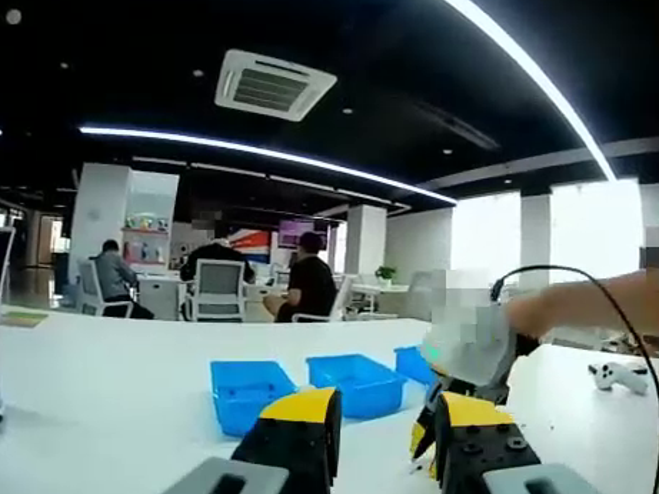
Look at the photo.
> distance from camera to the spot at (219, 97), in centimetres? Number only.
243.5
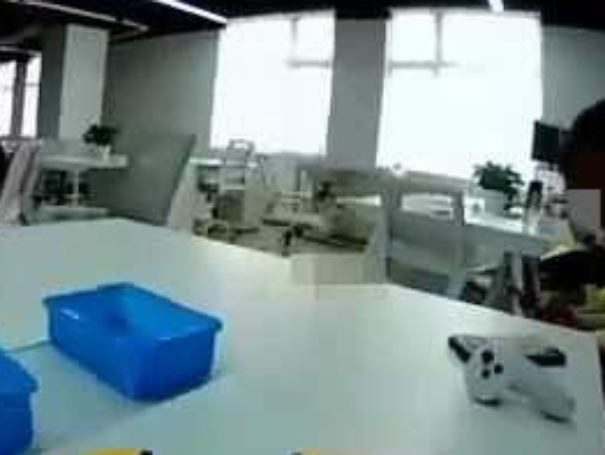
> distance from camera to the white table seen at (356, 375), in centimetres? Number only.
52.2
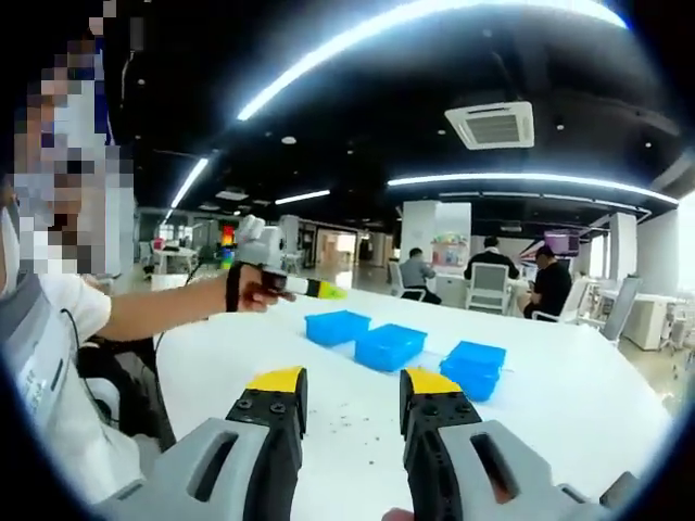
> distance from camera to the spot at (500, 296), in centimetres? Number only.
219.0
